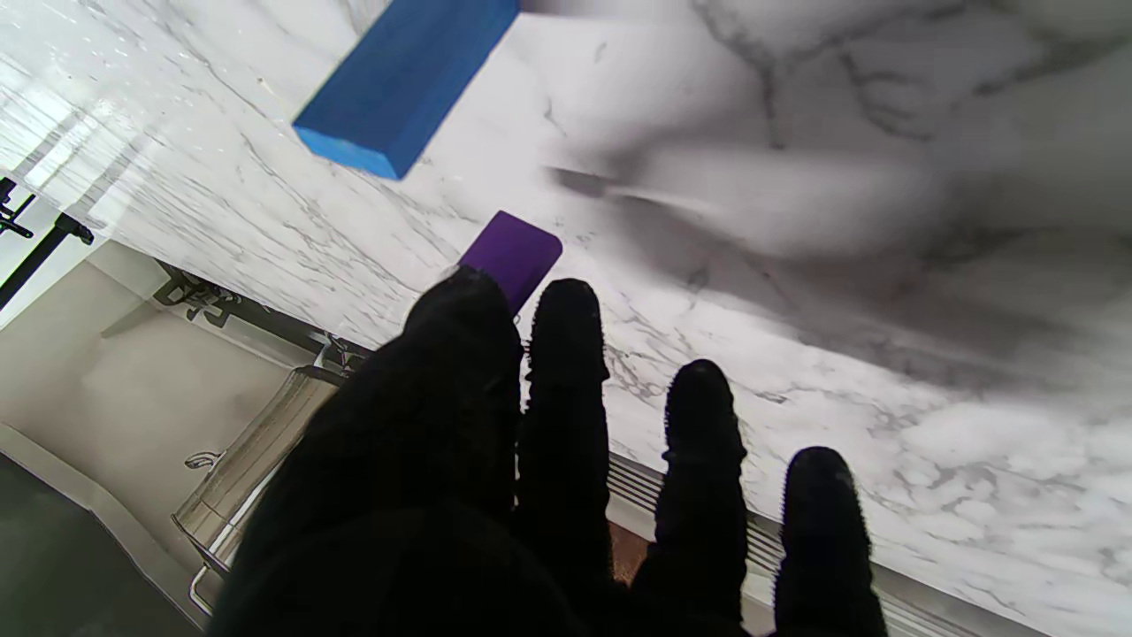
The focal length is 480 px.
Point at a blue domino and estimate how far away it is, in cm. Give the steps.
Position in the image: (401, 80)
Edges: (361, 37), (456, 103)
Size in the image = sqrt((456 - 361)^2 + (103 - 37)^2) = 116 px
True size ≈ 2.0 cm
Depth = focal length * true size / size in the image = 480 * 2.0 / 116 = 8.3 cm
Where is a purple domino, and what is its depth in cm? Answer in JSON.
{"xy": [510, 257], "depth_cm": 11.9}
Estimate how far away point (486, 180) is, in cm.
14.8
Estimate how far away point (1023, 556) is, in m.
0.232
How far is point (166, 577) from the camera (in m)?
0.553
